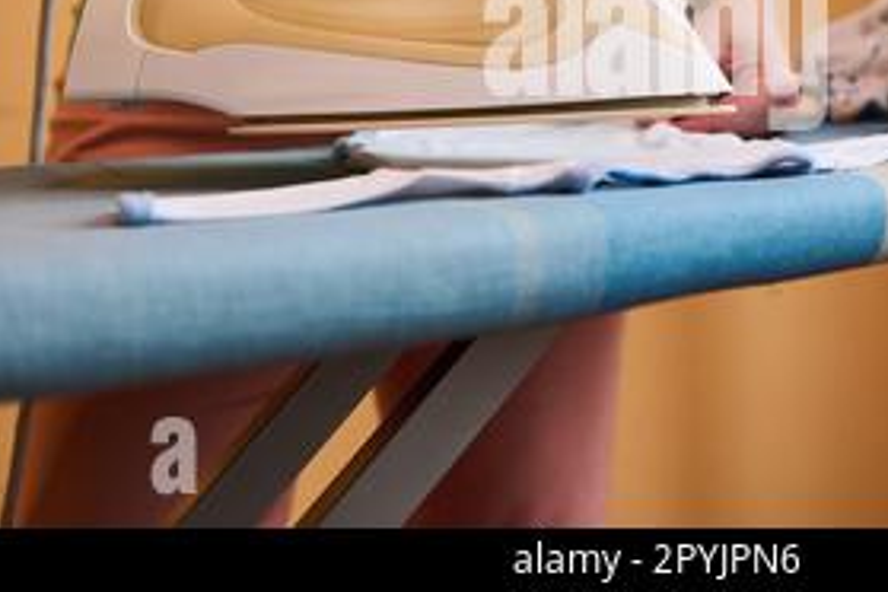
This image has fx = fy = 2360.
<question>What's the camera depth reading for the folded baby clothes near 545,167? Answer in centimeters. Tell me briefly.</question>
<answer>It's 89.1 cm away.</answer>
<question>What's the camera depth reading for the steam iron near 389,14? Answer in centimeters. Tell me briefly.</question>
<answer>It's 104.7 cm away.</answer>
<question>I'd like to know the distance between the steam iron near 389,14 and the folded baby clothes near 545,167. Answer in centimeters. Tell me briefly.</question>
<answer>Approximately 18.4 cm.</answer>
